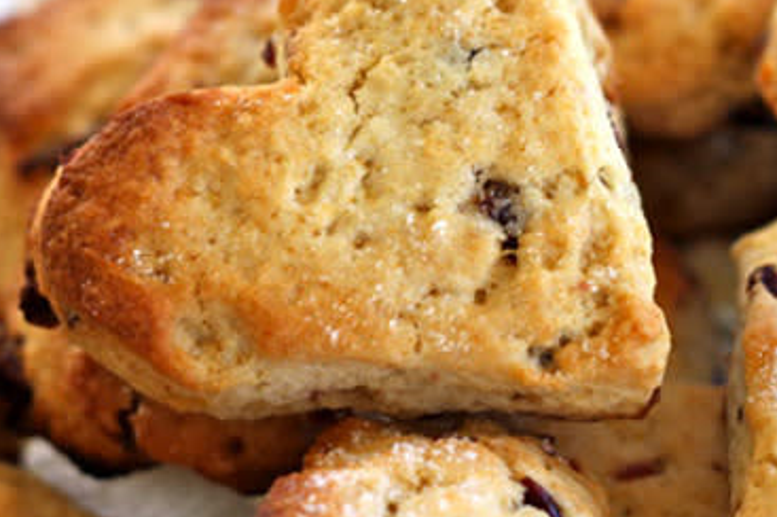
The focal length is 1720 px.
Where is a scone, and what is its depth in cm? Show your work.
Position in the image: (375, 185)
Opposite edges: (96, 357), (598, 45)
Apparent size = sqrt((598 - 96)^2 + (357 - 45)^2) = 591 px
Actual size: about 6.3 cm
Depth = focal length * actual size / apparent size = 1720 * 6.3 / 591 = 18.3 cm
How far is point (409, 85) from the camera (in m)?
0.19
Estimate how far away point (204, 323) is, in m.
0.18
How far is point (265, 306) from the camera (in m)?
0.18
